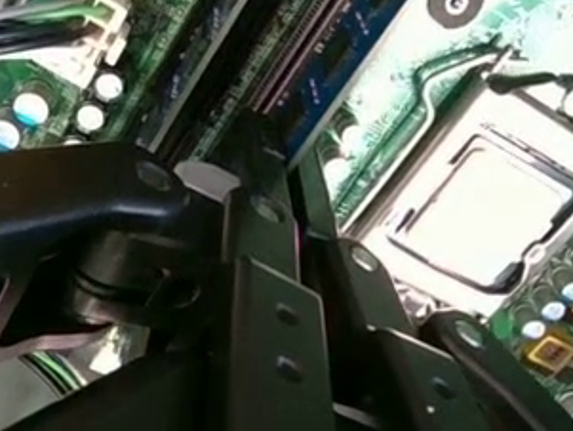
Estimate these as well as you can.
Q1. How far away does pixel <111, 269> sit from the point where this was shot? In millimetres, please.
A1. It's about 109 millimetres away.

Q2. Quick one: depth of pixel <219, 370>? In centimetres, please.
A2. I'd estimate 8.6 centimetres.

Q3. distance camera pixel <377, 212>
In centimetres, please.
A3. Approximately 18.7 centimetres.

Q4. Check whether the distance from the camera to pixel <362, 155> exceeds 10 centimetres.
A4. Yes.

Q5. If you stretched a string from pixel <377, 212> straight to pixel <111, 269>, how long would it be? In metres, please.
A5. roughly 0.092 metres

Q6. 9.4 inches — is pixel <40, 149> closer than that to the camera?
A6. Yes.

